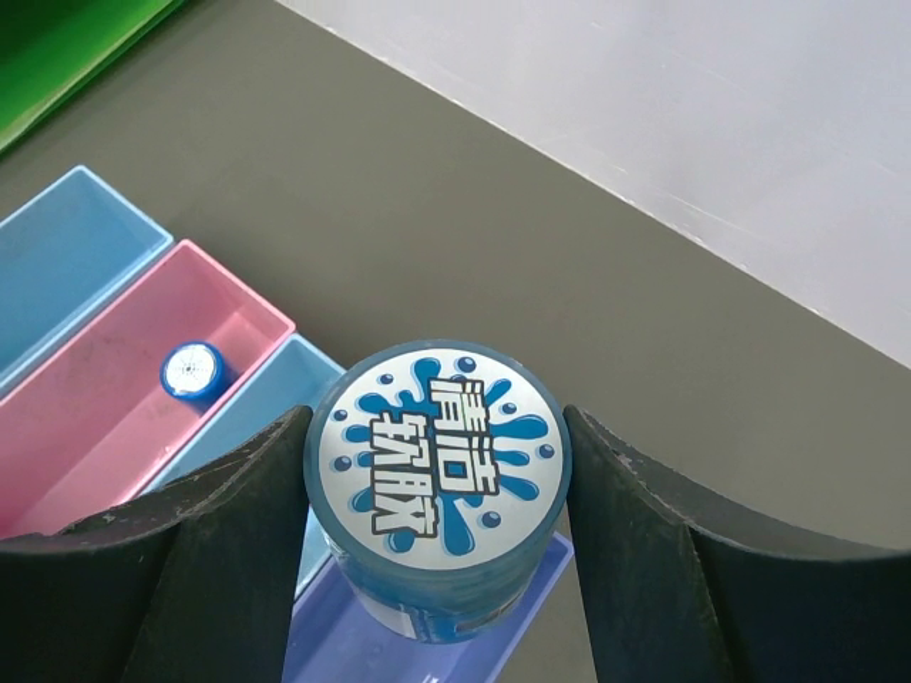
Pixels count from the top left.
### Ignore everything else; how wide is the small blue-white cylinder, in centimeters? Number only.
2.9

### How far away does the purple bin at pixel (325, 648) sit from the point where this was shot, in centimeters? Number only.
25.9

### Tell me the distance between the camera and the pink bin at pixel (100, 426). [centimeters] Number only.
28.4

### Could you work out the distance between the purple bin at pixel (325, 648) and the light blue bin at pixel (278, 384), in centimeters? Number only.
12.5

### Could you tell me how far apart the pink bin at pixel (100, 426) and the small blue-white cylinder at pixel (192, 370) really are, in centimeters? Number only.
8.6

